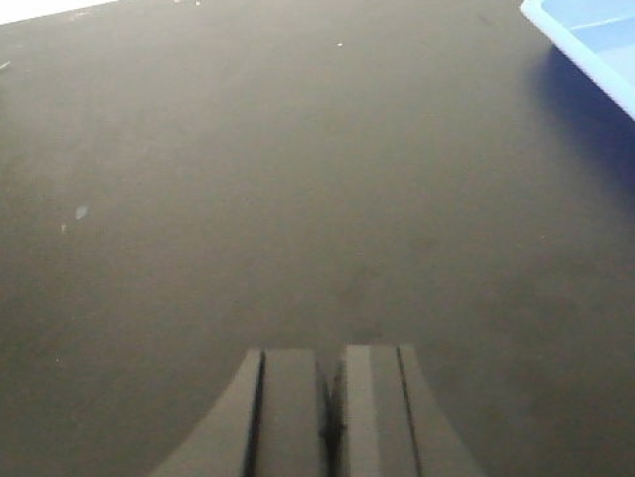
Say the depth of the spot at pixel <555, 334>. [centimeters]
26.7 centimeters
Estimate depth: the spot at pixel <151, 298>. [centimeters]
33.8 centimeters
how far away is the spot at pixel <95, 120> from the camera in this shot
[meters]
0.529 meters
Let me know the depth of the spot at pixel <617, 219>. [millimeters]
314 millimeters
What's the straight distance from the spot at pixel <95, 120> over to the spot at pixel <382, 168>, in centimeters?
26.7 centimeters
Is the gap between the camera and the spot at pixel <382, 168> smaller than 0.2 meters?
No
